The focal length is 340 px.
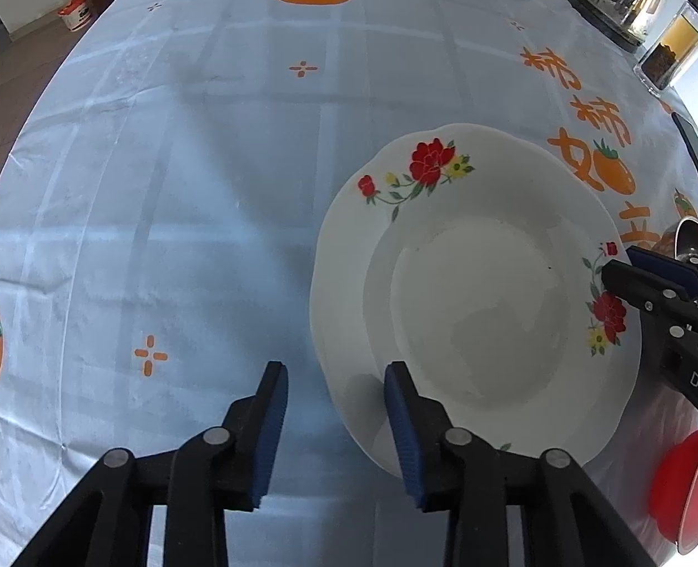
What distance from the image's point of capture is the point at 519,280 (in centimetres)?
16.6

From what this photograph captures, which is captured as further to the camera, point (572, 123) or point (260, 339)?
point (572, 123)

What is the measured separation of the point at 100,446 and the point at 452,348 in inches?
7.74

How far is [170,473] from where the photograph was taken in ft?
0.210

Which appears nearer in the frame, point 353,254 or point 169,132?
point 353,254

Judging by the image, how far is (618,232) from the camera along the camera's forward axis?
202 mm

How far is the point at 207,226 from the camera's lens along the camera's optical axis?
0.175 metres

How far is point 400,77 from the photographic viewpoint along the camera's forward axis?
221 millimetres

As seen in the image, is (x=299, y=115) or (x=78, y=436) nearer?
(x=78, y=436)

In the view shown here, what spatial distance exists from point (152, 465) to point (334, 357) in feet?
0.241

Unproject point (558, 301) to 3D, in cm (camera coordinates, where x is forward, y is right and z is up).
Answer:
(16.4, 11.7, -1.0)

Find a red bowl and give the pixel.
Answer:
(685, 489)

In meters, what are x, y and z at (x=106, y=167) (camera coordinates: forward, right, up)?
(0.181, -0.165, 0.080)

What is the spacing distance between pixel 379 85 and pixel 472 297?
0.536 ft

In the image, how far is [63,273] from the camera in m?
0.159

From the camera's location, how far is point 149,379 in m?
0.150

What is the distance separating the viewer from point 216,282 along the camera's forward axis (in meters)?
0.168

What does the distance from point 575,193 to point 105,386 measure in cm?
28.1
